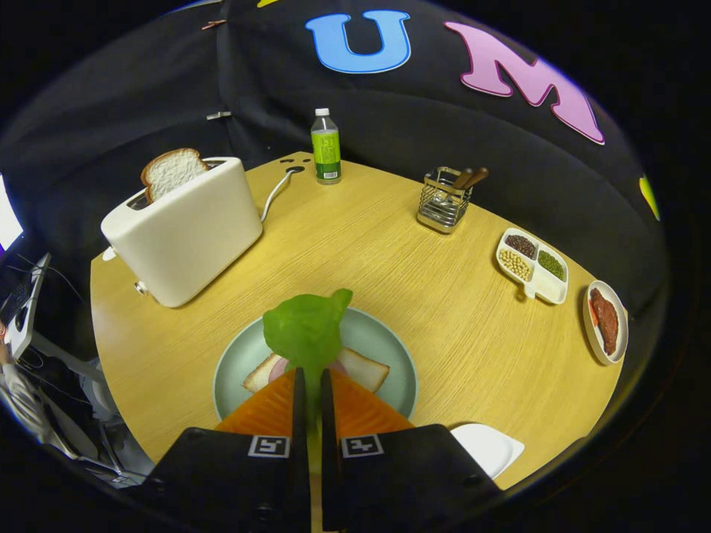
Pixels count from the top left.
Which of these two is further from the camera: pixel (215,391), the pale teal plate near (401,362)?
The pale teal plate near (401,362).
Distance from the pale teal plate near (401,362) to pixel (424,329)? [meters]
0.071 meters.
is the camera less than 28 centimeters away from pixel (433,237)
No.
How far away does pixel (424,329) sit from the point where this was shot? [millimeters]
280 millimeters.
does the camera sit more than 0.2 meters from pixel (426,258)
Yes.
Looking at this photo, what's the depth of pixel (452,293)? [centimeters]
32.1 centimeters.
